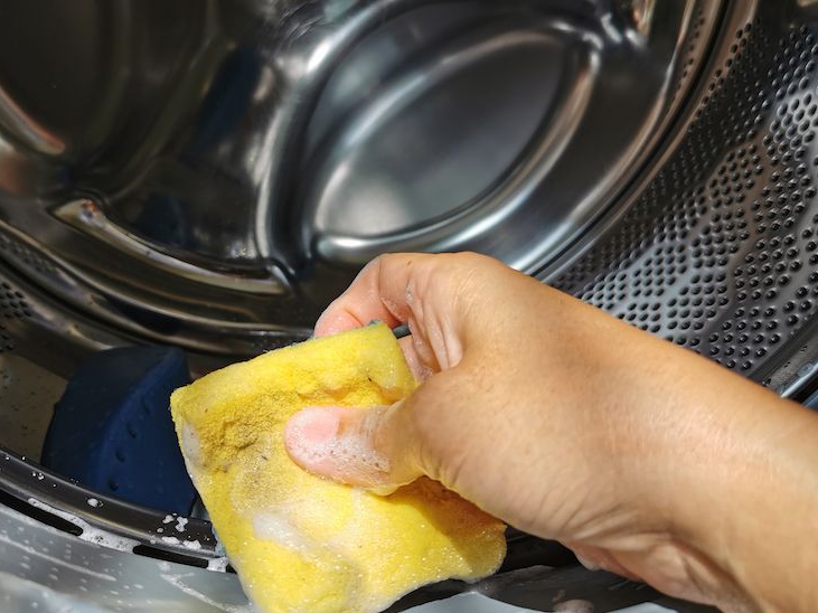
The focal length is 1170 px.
Question: Range to the yellow sponge at 311,512 in inches?
Answer: About 15 inches.

Question: What depth would a depth sensor at the camera report for the point at 447,547 in inches?
Answer: About 15 inches.

Question: Work out how far the point at 678,235 is from the camera's viewpoint. Measure in inches.
Answer: About 20 inches.

